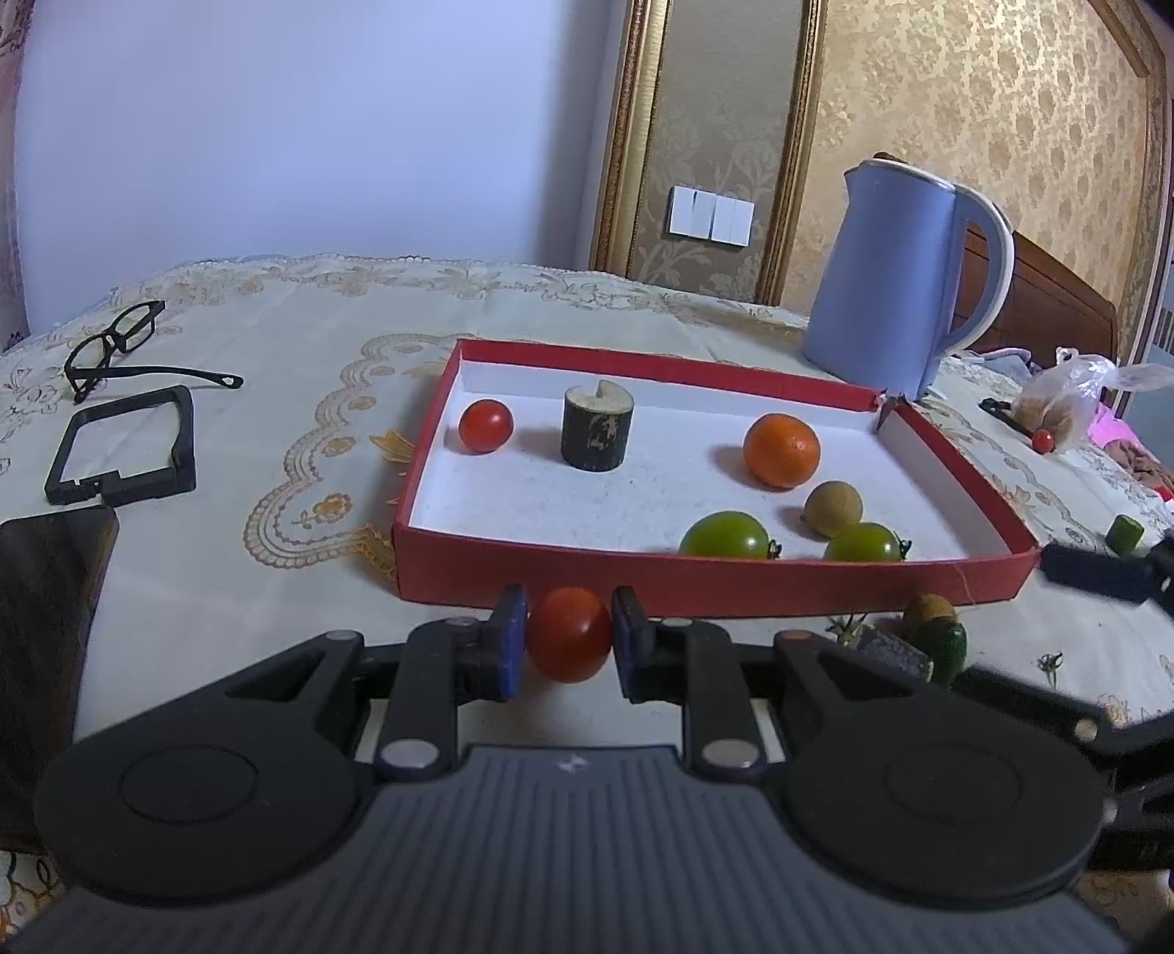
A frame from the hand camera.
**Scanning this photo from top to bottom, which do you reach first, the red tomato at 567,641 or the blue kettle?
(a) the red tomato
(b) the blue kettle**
(b) the blue kettle

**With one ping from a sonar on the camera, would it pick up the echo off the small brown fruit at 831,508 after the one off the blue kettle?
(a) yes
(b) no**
(b) no

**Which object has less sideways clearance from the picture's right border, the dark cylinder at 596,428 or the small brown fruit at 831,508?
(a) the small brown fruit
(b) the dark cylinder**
(a) the small brown fruit

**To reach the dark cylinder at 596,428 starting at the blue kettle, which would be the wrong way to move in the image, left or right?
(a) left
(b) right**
(b) right

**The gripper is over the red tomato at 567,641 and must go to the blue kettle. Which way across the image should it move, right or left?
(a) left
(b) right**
(b) right

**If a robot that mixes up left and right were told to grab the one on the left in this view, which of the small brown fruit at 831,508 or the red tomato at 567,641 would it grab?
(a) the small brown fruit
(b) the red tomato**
(a) the small brown fruit

